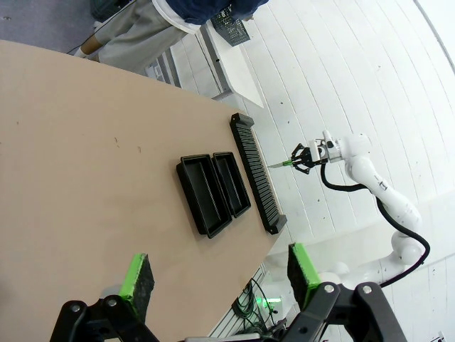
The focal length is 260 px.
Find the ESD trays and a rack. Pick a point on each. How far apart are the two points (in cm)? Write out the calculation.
ESD trays: pixel (214, 188), depth ≈ 66.5 cm
Rack: pixel (257, 174), depth ≈ 101.1 cm
Difference across the image ≈ 16.0 cm
Depth difference = 101.1 - 66.5 = 34.6 cm
Total distance = sqrt(difference across the image^2 + depth difference^2) = sqrt(16.0^2 + 34.6^2) = 38.1 cm
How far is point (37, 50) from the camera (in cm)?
29.9
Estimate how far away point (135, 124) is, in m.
0.486
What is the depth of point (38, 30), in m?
1.168
